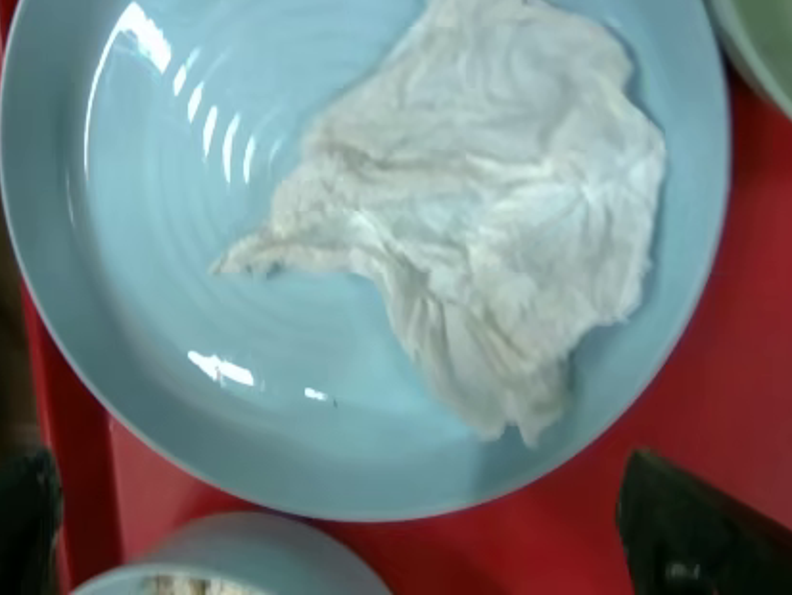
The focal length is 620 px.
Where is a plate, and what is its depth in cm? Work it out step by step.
Position in the image: (209, 12)
Endpoints: (6, 212), (722, 212)
Size in pixels = 722 - 6 = 716 px
Real size: about 18.7 cm
Depth = focal length * real size / size in pixels = 620 * 18.7 / 716 = 16.2 cm
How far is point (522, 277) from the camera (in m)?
0.155
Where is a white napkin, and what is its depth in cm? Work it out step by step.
Position in the image: (468, 192)
Endpoints: (394, 331), (600, 28)
Size in pixels = sqrt((600 - 394)^2 + (331 - 28)^2) = 366 px
Real size: about 9.1 cm
Depth = focal length * real size / size in pixels = 620 * 9.1 / 366 = 15.4 cm
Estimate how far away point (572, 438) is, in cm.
15.0
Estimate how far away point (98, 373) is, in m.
0.187
